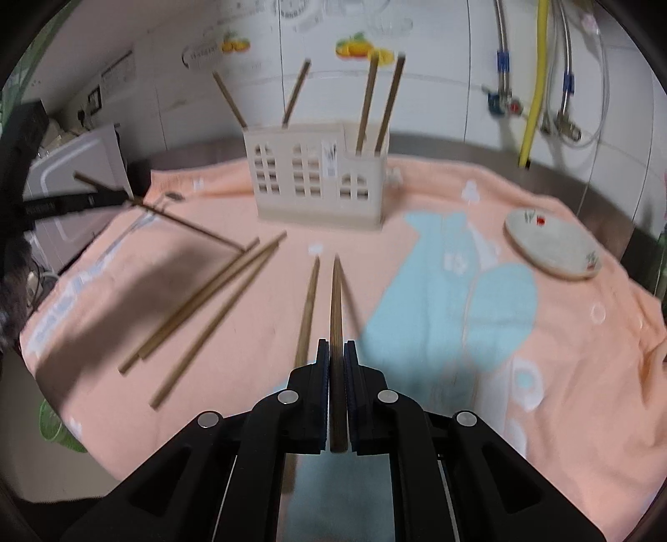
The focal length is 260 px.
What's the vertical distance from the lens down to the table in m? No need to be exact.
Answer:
approx. 0.18 metres
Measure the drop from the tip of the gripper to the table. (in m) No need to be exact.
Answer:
approx. 0.06 metres
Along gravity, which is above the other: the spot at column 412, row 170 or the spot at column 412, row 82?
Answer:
the spot at column 412, row 82
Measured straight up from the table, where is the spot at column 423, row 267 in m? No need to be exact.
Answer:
approx. 0.00 metres
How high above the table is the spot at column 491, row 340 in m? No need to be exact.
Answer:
approx. 0.00 metres
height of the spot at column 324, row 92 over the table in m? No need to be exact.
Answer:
approx. 0.19 metres
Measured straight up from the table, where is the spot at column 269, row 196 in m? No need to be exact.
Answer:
approx. 0.04 metres
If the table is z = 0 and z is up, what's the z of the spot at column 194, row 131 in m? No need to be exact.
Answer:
approx. 0.14 metres
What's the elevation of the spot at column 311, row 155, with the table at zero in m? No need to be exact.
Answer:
approx. 0.10 metres
